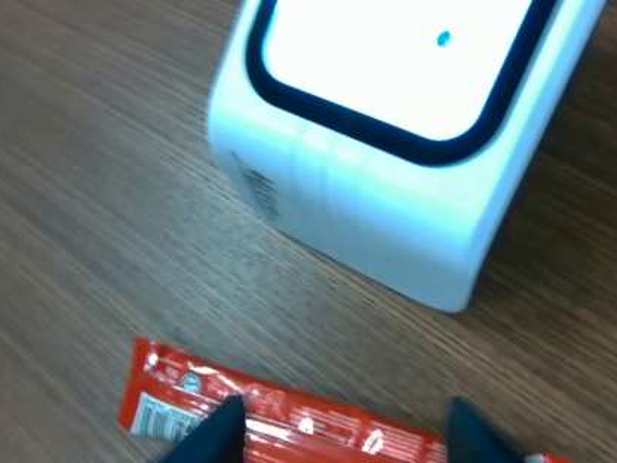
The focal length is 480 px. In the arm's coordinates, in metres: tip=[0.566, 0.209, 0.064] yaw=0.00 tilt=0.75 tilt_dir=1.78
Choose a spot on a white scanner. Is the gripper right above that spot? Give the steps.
White scanner: pixel (395, 74)
Spot straight below the gripper: (386, 407)
Error right in the picture ≈ 0.012 m
Error up in the picture ≈ 0.078 m
Picture right, in the arm's axes = (cos(yaw), sin(yaw)) = (cos(0.00), sin(0.00)) = (1.000, 0.000)
Picture up, in the arm's axes = (-sin(yaw), cos(yaw)) = (0.000, 1.000)
Move = error right * picture right + error up * picture up = 0.012 * (1.000, 0.000) + 0.078 * (0.000, 1.000) = (0.012, 0.078) m
Goal = tip + move = (0.566, 0.209) + (0.012, 0.078) = (0.578, 0.287) m
Distance to move = sqrt(0.012^2 + 0.078^2) = 0.079 m
Lined up (within 0.02 m)? 0.079 >= 0.02, so no
